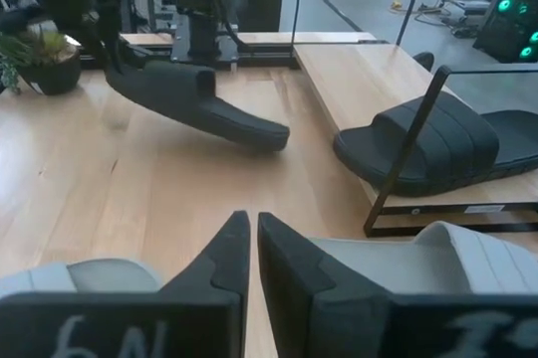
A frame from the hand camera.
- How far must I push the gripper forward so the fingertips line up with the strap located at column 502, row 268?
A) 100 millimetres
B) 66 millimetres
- A
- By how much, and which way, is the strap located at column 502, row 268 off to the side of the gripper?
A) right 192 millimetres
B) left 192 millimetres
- A
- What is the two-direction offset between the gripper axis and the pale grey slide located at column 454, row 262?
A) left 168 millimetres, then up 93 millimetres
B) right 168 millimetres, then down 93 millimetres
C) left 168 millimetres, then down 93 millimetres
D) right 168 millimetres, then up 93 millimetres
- B
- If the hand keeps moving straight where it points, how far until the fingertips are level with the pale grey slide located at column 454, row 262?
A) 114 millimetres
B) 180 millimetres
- A
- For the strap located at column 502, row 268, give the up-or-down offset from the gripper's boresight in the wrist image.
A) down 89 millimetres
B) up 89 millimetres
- A
